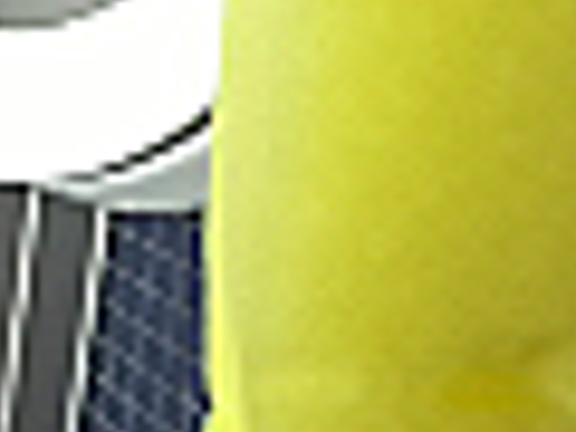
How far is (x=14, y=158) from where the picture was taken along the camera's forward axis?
43.1cm

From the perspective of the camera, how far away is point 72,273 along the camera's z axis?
45.04 inches

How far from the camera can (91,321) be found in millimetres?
1173

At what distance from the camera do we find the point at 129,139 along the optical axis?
15.10 inches

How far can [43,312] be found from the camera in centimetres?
113.0

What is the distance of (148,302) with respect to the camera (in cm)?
108.0

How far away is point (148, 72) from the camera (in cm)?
38.0

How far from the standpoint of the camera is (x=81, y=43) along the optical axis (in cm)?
40.9

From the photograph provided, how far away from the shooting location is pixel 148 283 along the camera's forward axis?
1.08 m
